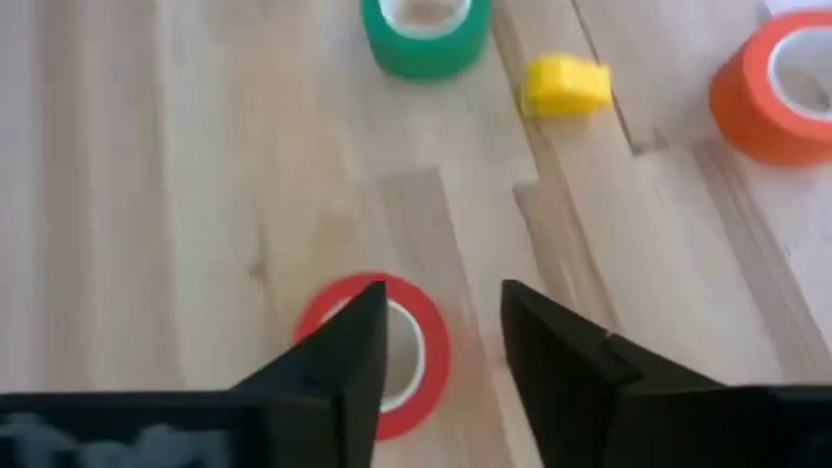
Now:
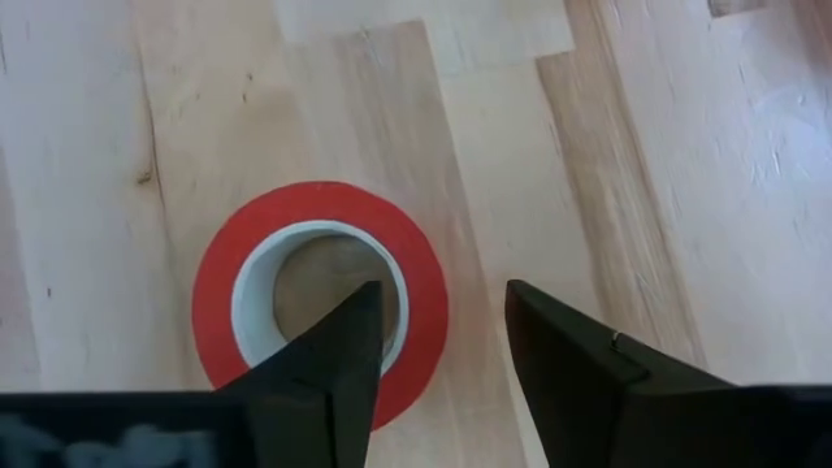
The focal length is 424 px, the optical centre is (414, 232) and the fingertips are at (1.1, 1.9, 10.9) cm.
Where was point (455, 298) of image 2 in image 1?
[457, 356]
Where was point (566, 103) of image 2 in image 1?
[535, 218]
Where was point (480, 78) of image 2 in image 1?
[476, 202]
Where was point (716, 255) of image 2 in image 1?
[649, 321]
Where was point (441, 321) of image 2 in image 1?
[444, 372]
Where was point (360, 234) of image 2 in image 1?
[397, 308]
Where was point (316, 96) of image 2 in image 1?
[368, 218]
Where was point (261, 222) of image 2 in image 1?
[335, 300]
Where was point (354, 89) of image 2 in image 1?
[392, 212]
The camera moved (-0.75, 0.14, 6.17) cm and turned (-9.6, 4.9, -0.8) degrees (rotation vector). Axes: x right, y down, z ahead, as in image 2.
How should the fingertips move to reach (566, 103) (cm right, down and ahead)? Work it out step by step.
Match in image 1: (535, 218)
Lens distortion: small
Without the rotation = (535, 218) rotated by (9.6, -4.9, 0.8) degrees = (499, 148)
Shift in x = 499 − 566 = -67 px
Pixels from centre = 499 − 414 = 85 px
Depth = (focal length × move right − pixels from centre × move ahead) / shift = (424 × (-0.75) − 85 × 6.17) / (-67) = (-318 − 524.45) / (-67) = -842.45 / (-67) = 12.6 cm
Right of the camera = (x − centre x) × depth / focal length = (566 − 414) × 12.6 / 424 = 4.5 cm
Down from the camera = (y − centre y) × depth / focal length = (103 − 232) × 12.6 / 424 = -3.8 cm
From the fingertips = (right, down, depth) − fingertips = (4.5, -3.8, 12.6) − (1.1, 1.9, 10.9) = (3.4, -5.7, 1.7) cm
Would closing now pinch that exact spot? no
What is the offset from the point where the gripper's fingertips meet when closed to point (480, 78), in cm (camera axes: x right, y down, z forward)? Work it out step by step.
Match in image 1: (476, 202)
Lens distortion: small
Without the rotation = (476, 202) rotated by (9.6, -4.9, 0.8) degrees = (441, 130)
Shift in y = 130 − 78 = 52 px
Pixels from centre = 130 − 232 = -102 px
Depth = (focal length × move down − pixels from centre × move ahead) / shift = (424 × 0.14 − (-102) × 6.17) / 52 = (59.36 − (-629.34)) / 52 = 688.7 / 52 = 13.2 cm
Right of the camera = (x − centre x) × depth / focal length = (480 − 414) × 13.2 / 424 = 2.1 cm
Down from the camera = (y − centre y) × depth / focal length = (78 − 232) × 13.2 / 424 = -4.8 cm
From the fingertips = (right, down, depth) − fingertips = (2.1, -4.8, 13.2) − (1.1, 1.9, 10.9) = (1.0, -6.7, 2.3) cm
Would closing now pinch that exact spot? no
